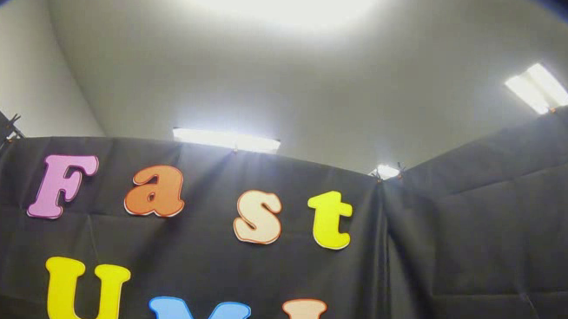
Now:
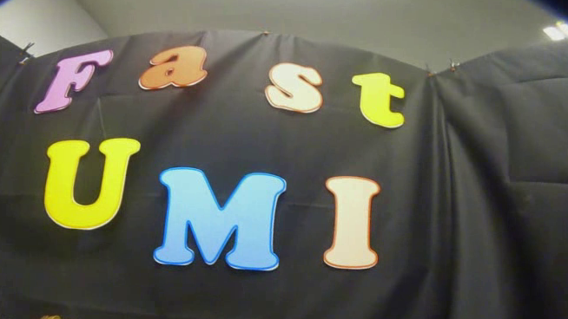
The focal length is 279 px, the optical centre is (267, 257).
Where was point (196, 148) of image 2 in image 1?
[177, 277]
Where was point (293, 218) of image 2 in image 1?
out of view
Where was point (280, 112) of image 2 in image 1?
[245, 244]
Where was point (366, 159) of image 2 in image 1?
[317, 280]
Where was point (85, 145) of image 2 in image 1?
[81, 265]
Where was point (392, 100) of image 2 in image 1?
[341, 219]
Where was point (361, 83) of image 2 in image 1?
[315, 206]
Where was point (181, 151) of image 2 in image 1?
[164, 278]
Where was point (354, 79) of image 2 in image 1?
[310, 201]
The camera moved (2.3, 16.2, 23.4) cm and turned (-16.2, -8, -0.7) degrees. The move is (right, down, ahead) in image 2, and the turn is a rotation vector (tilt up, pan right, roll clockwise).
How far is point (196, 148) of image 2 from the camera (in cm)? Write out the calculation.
Match in image 1: (177, 277)
Lens distortion: too large to triangulate
Depth ≈ 72.6 cm
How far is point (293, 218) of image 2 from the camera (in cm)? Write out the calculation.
Match in image 1: out of view, so can't triangulate
Depth ≈ 79.8 cm
